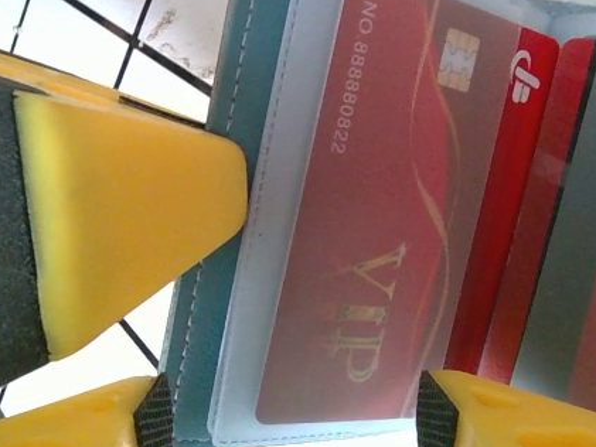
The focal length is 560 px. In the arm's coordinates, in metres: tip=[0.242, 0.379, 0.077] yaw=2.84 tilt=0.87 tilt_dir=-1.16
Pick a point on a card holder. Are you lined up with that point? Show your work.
Card holder: at (218, 277)
Going straight down, the gripper lands at: (353, 385)
Offset right in the picture ~ -0.008 m
Offset up in the picture ~ 0.020 m
Picture right, in the arm's axes = (cos(yaw), sin(yaw)) = (cos(2.84), sin(2.84)) = (-0.955, 0.297)
Picture up, in the arm's axes = (-sin(yaw), cos(yaw)) = (-0.297, -0.955)
Move = offset right * picture right + offset up * picture up = -0.008 * (-0.955, 0.297) + 0.020 * (-0.297, -0.955) = (0.002, -0.021) m
Goal = tip + move = (0.242, 0.379) + (0.002, -0.021) = (0.244, 0.358) m
Length of the move = sqrt(0.002**2 + (-0.021)**2) = 0.021 m
Lined up (within 0.02 m)? 0.021 >= 0.02, so no
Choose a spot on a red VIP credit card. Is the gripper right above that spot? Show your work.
Red VIP credit card: at (395, 193)
Going straight down, the gripper lands at: (353, 385)
Offset right in the picture ~ 0.011 m
Offset up in the picture ~ 0.037 m
Picture right, in the arm's axes = (cos(yaw), sin(yaw)) = (cos(2.84), sin(2.84)) = (-0.955, 0.297)
Picture up, in the arm's axes = (-sin(yaw), cos(yaw)) = (-0.297, -0.955)
Move = offset right * picture right + offset up * picture up = 0.011 * (-0.955, 0.297) + 0.037 * (-0.297, -0.955) = (-0.021, -0.032) m
Goal = tip + move = (0.242, 0.379) + (-0.021, -0.032) = (0.221, 0.347) m
Length of the move = sqrt((-0.021)**2 + (-0.032)**2) = 0.038 m
Lined up (within 0.02 m)? 0.038 >= 0.02, so no
